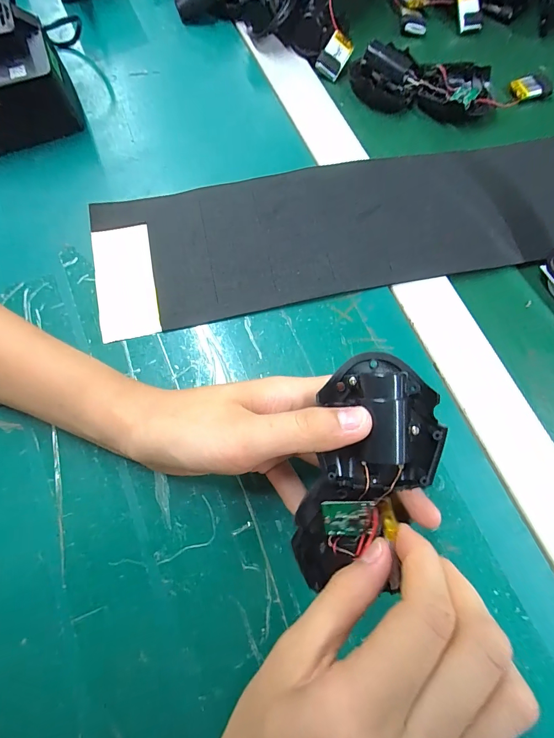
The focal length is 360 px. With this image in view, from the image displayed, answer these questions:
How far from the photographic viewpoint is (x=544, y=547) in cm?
19.9

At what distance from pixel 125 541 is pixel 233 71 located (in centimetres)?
38.4

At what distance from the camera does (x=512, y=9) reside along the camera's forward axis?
332mm

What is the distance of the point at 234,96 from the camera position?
1.027 feet

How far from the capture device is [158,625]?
19.0cm

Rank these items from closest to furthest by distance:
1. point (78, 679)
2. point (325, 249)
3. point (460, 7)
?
point (78, 679) < point (325, 249) < point (460, 7)

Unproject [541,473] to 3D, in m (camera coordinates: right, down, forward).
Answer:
(0.154, 0.061, 0.209)

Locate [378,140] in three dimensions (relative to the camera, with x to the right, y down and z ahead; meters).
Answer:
(0.086, -0.193, 0.302)

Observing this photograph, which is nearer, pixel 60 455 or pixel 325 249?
pixel 60 455

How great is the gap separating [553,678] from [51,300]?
1.194 ft

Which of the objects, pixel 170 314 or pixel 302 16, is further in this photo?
pixel 302 16

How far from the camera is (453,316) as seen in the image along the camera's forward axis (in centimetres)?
23.9

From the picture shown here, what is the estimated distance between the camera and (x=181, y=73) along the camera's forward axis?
1.028 ft

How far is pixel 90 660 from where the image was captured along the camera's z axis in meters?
0.186

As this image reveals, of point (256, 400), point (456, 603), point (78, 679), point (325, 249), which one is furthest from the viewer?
point (325, 249)

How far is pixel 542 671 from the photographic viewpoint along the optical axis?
0.180 meters

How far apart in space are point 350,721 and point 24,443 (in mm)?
219

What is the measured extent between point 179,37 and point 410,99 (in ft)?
0.709

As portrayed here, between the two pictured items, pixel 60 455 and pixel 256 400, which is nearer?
pixel 256 400

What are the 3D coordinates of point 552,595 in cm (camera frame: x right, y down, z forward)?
(14.8, 12.2, 19.1)

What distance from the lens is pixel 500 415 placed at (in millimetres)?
219

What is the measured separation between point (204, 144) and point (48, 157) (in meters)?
0.123

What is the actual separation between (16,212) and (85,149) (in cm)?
7.3
